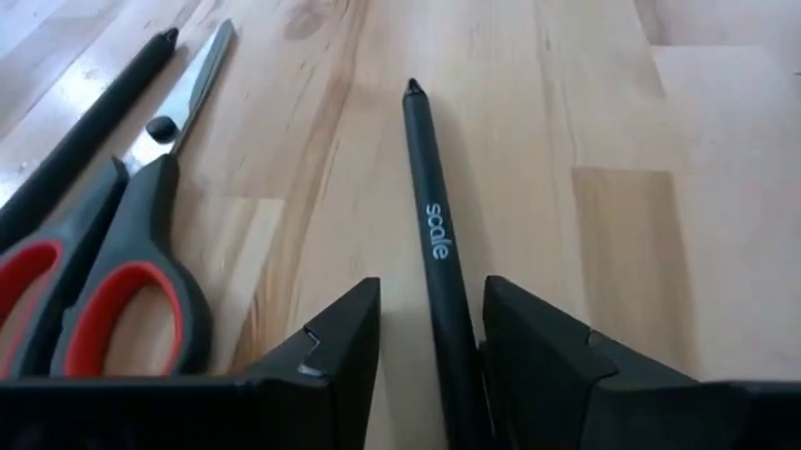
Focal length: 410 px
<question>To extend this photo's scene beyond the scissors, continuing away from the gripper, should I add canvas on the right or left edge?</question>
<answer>Left.</answer>
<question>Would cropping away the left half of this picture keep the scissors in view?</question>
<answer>No.</answer>
